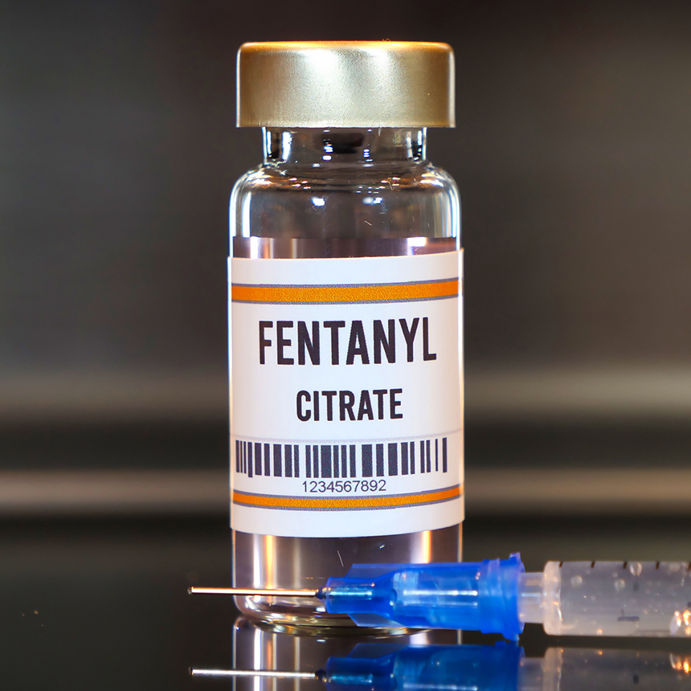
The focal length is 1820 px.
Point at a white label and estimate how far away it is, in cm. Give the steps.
Location: (345, 394)
Endpoints: (337, 534), (354, 259)
Apparent span = √((354 − 337)² + (534 − 259)²) = 276 px
Actual span ≈ 2.7 cm
Depth = focal length × actual span ÷ apparent span = 1820 × 2.7 ÷ 276 = 17.8 cm
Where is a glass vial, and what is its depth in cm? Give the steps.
Location: (341, 323)
Endpoints: (333, 624), (349, 42)
Apparent span = √((349 − 333)² + (624 − 42)²) = 582 px
Actual span ≈ 5.8 cm
Depth = focal length × actual span ÷ apparent span = 1820 × 5.8 ÷ 582 = 18.1 cm
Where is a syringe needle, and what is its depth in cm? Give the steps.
Location: (255, 592)
Endpoints: (187, 590), (317, 592)
Apparent span = √((317 − 187)² + (592 − 590)²) = 130 px
Actual span ≈ 1.3 cm
Depth = focal length × actual span ÷ apparent span = 1820 × 1.3 ÷ 130 = 18.2 cm
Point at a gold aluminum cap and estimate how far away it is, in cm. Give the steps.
Location: (345, 84)
Endpoints: (237, 84), (452, 84)
Apparent span = 452 − 237 = 215 px
Actual span ≈ 2.1 cm
Depth = focal length × actual span ÷ apparent span = 1820 × 2.1 ÷ 215 = 17.8 cm
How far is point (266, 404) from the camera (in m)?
0.182
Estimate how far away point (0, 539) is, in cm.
22.9
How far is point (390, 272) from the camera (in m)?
0.178
